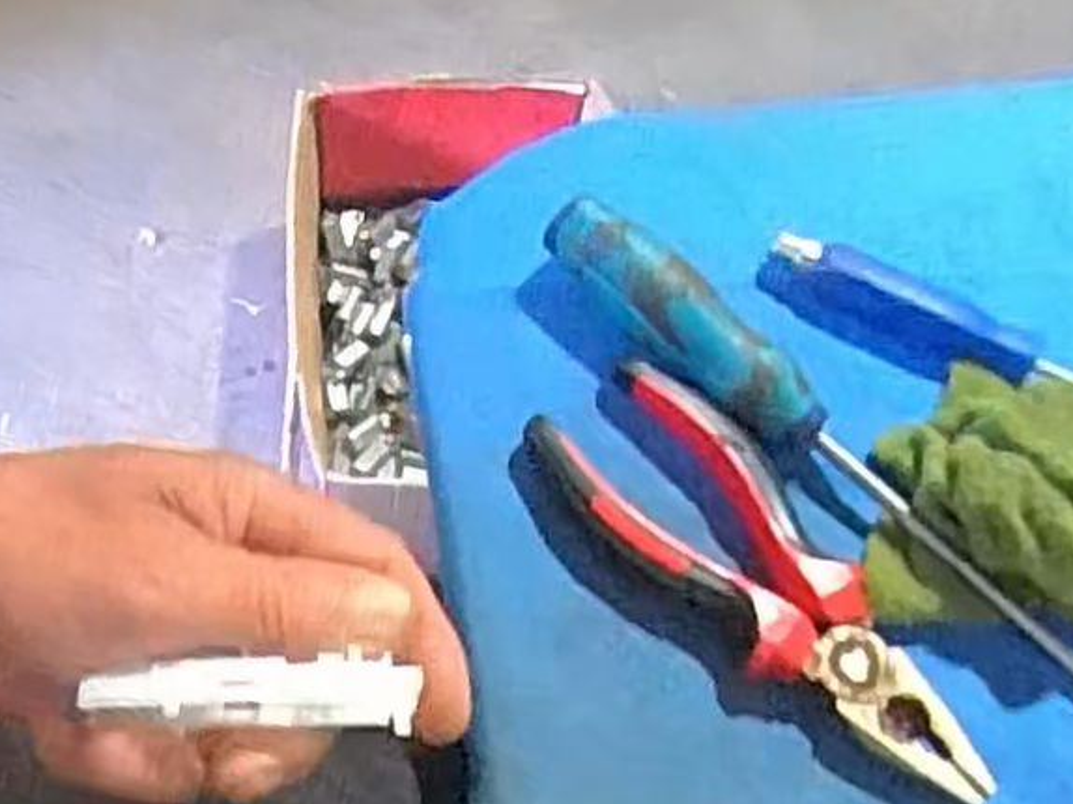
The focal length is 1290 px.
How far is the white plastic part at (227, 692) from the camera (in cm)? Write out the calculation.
Opposite edges: (83, 679), (422, 695)
Actual size parallel to the image plane ≈ 8.0 cm
Size in the image = √((422 - 83)² + (695 - 679)²) = 339 px
Distance = focal length · actual size / size in the image = 1290 · 8.0 / 339 = 30.4 cm
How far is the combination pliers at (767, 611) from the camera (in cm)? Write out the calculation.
Opposite edges: (540, 416), (980, 803)
Actual size parallel to the image plane ≈ 17.6 cm
Size in the image = √((980 - 540)² + (803 - 416)²) = 586 px
Distance = focal length · actual size / size in the image = 1290 · 17.6 / 586 = 38.7 cm
